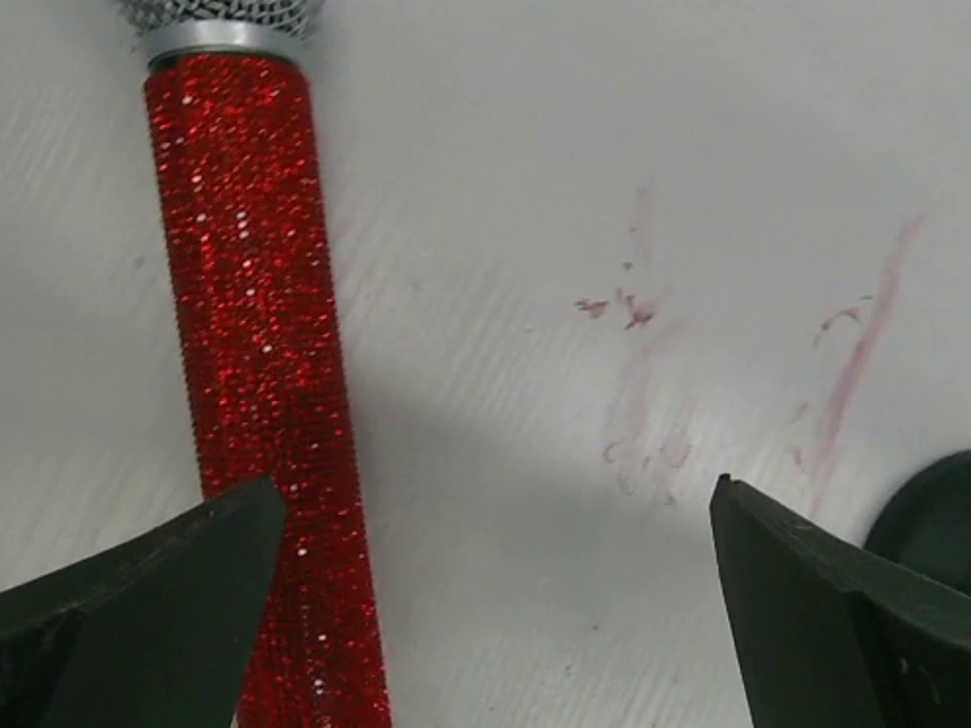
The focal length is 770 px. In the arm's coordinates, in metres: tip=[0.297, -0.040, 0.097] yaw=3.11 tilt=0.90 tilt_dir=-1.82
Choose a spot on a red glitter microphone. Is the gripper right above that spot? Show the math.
Red glitter microphone: pixel (220, 0)
Spot straight below the gripper: (435, 464)
Error right in the picture ~ -0.054 m
Error up in the picture ~ 0.107 m
Picture right, in the arm's axes = (cos(yaw), sin(yaw)) = (cos(3.11), sin(3.11)) = (-1.000, 0.032)
Picture up, in the arm's axes = (-sin(yaw), cos(yaw)) = (-0.032, -1.000)
Move = error right * picture right + error up * picture up = -0.054 * (-1.000, 0.032) + 0.107 * (-0.032, -1.000) = (0.051, -0.109) m
Goal = tip + move = (0.297, -0.040) + (0.051, -0.109) = (0.348, -0.149) m
Distance to move = sqrt(0.051**2 + (-0.109)**2) = 0.120 m
Lined up (within 0.02 m)? 0.120 >= 0.02, so no
